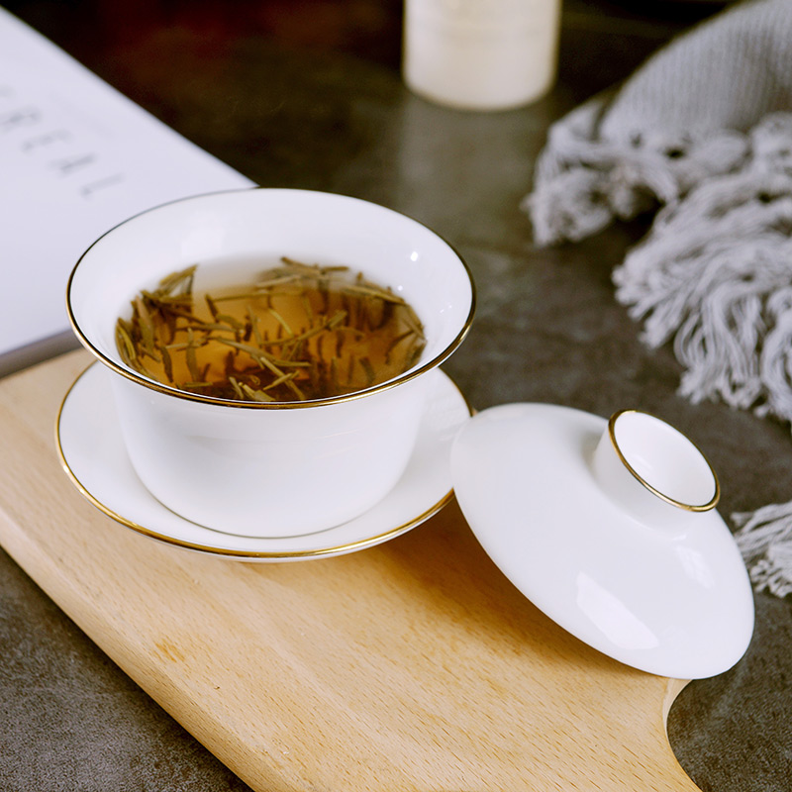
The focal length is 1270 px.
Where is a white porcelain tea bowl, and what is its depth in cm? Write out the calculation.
Location: (269, 438)
Edges: (243, 533), (296, 191)
Apparent size = √((296 - 243)² + (533 - 191)²) = 346 px
True size ≈ 8.6 cm
Depth = focal length × true size / apparent size = 1270 × 8.6 / 346 = 31.6 cm
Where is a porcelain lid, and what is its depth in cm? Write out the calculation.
Location: (600, 544)
Edges: (463, 428), (740, 656)
Apparent size = √((740 - 463)² + (656 - 428)²) = 359 px
True size ≈ 8.6 cm
Depth = focal length × true size / apparent size = 1270 × 8.6 / 359 = 30.4 cm
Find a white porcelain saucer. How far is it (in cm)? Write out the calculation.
Location: (160, 524)
Edges: (65, 470), (451, 491)
Apparent size = √((451 - 65)² + (491 - 470)²) = 387 px
True size ≈ 10.1 cm
Depth = focal length × true size / apparent size = 1270 × 10.1 / 387 = 33.1 cm
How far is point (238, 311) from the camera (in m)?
0.349
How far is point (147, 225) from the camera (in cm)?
33.9
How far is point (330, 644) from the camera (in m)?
0.313
